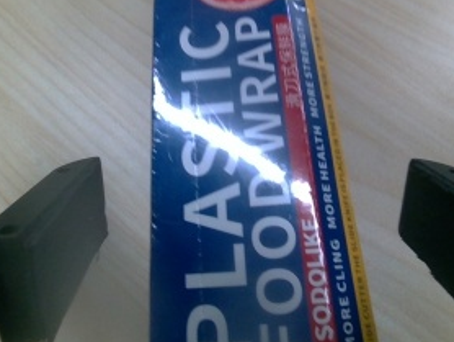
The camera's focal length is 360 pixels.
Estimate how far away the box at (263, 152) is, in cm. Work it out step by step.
Real span ≈ 4.8 cm
Edges: (152, 152), (340, 152)
Apparent span = 340 − 152 = 188 px
Distance from the camera = focal length × real span / apparent span = 360 × 4.8 / 188 = 9.2 cm
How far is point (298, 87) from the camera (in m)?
0.094
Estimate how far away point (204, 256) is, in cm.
8.2
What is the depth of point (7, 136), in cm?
14.5
